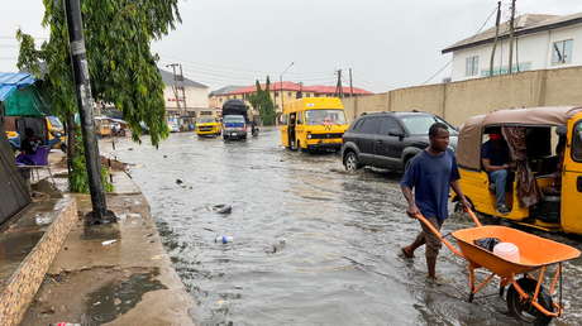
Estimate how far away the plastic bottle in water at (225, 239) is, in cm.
600.6
